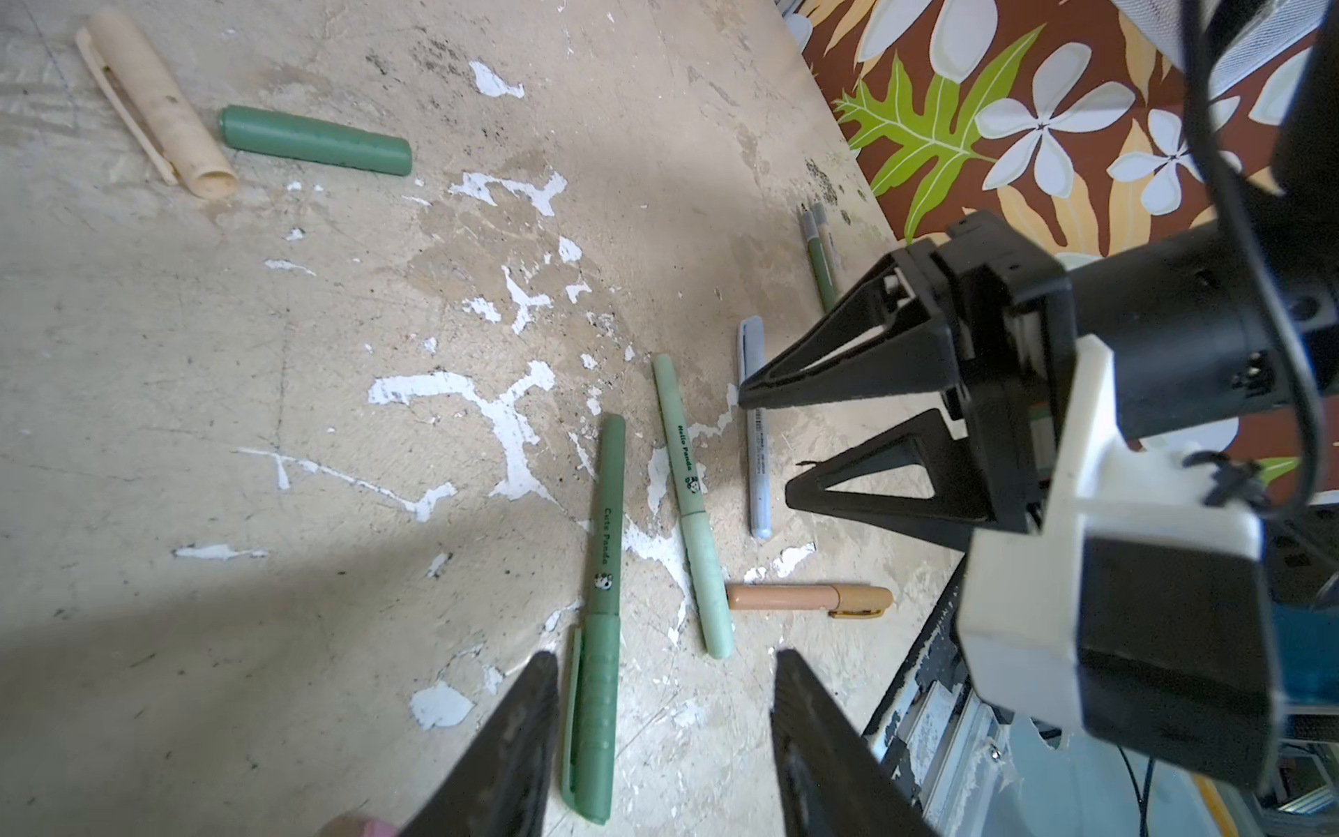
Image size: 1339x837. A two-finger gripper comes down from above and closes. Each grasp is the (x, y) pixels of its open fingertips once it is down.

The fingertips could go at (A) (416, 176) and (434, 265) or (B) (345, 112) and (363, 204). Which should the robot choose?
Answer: B

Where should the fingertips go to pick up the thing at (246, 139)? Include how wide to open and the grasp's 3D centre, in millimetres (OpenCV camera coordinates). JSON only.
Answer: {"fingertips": [[312, 112], [333, 191]], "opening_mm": 34, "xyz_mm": [-130, -93, 177]}

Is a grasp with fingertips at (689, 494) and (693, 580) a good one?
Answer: No

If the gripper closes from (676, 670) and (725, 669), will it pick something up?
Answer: No

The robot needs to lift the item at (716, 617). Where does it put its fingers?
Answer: [[656, 496], [704, 492]]

